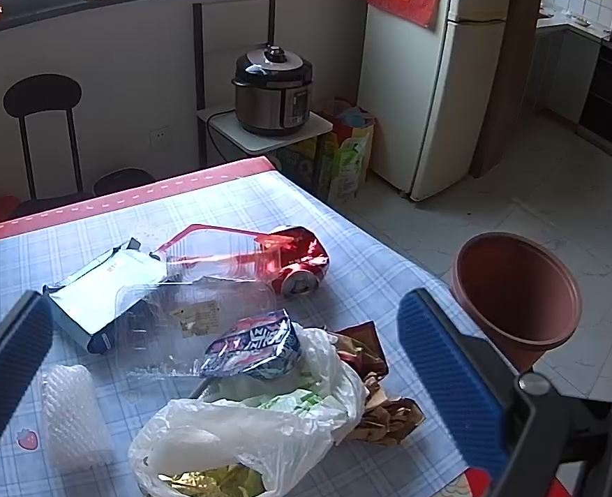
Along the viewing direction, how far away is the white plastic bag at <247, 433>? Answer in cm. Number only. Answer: 28.4
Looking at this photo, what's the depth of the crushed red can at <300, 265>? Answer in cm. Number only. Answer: 55.4
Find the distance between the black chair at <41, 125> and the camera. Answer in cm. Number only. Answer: 120.6
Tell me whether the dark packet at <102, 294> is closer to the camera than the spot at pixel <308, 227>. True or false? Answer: true
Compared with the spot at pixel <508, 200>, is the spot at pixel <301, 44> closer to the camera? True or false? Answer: true
